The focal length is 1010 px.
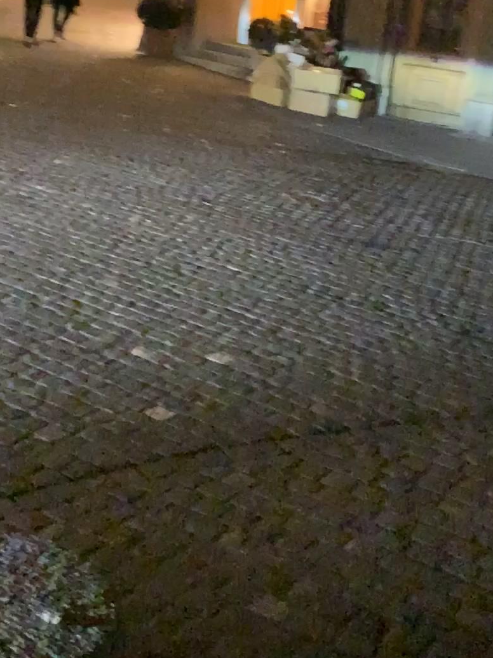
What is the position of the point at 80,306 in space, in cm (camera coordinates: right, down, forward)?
(-72, -10, 440)

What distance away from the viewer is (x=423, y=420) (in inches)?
148

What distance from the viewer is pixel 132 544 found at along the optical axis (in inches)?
105

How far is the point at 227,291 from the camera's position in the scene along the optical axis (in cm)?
490

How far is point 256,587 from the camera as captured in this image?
2.56 meters

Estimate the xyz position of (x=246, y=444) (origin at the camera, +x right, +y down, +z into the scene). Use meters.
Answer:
(0.00, 0.38, 3.38)

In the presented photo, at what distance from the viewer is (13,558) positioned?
1.83 m

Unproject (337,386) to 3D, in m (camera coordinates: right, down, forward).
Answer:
(0.35, 0.22, 3.97)

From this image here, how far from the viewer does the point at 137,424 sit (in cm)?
339

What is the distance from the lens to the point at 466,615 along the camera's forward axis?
257 centimetres

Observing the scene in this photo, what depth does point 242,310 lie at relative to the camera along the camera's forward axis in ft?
15.3

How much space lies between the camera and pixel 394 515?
3.02 meters
